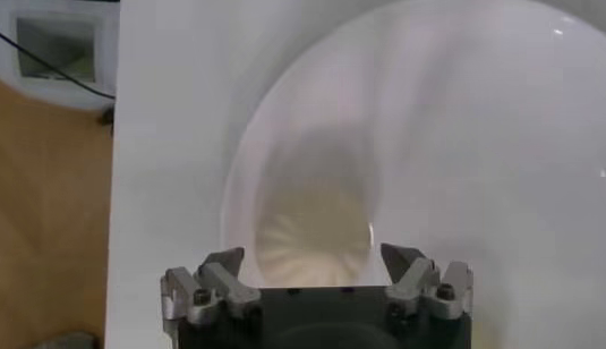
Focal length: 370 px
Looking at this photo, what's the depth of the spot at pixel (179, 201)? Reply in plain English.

From the viewpoint of this photo, the spot at pixel (179, 201) is 277 mm away.

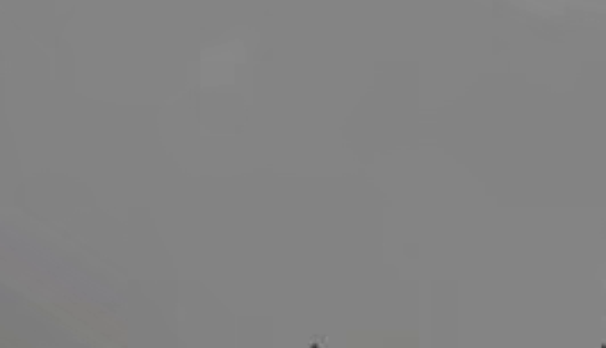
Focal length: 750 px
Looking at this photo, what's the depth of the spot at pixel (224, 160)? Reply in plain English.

From the viewpoint of this photo, the spot at pixel (224, 160) is 619 mm away.

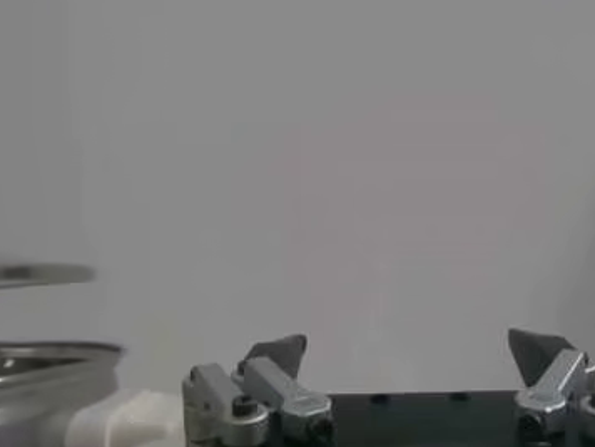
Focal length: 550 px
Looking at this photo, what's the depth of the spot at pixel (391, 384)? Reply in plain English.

From the viewpoint of this photo, the spot at pixel (391, 384) is 648 mm away.

